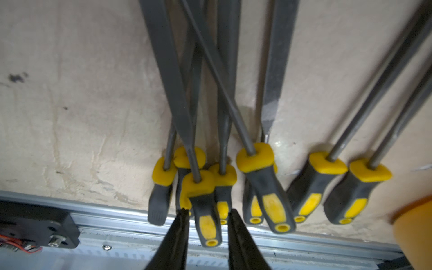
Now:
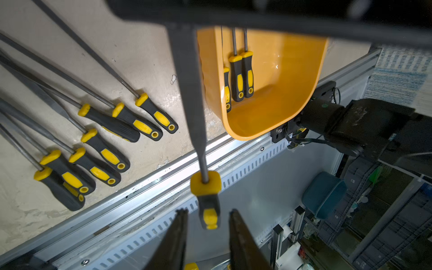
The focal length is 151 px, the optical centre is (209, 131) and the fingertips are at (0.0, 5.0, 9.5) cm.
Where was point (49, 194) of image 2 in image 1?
[139, 181]
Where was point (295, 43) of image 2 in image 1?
out of view
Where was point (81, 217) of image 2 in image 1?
[141, 214]
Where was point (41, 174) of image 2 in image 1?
[161, 175]
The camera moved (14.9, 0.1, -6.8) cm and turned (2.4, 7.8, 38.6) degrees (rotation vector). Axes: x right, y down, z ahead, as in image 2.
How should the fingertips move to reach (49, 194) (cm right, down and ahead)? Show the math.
Same point in image 1: (139, 181)
Lens distortion: small
Without the rotation = (139, 181) rotated by (-2.4, -7.8, -38.6) degrees = (166, 233)
Shift in x = 166 - 49 = 117 px
Pixels from centre = 166 - 209 = -43 px
Depth = (focal length · move right - pixels from centre · move ahead) / shift = (151 · 14.9 - (-43) · (-6.8)) / 117 = (2249.9 - 292.4) / 117 = 1957.5 / 117 = 16.7 cm
Right of the camera ≈ -17.8 cm
Down from the camera ≈ 6.6 cm
From the fingertips = (right, down, depth) - fingertips = (-17.8, 6.6, 16.7) - (0.0, 5.0, 9.5) = (-17.8, 1.6, 7.2) cm
Between the fingers? no
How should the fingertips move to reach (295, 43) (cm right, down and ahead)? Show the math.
Same point in image 1: out of view, so can't triangulate
Estimated depth ≈ 21.0 cm
Right of the camera ≈ 11.9 cm
Down from the camera ≈ -11.5 cm
From the fingertips = (right, down, depth) - fingertips = (11.9, -11.5, 21.0) - (0.0, 5.0, 9.5) = (11.9, -16.5, 11.5) cm
Between the fingers? no
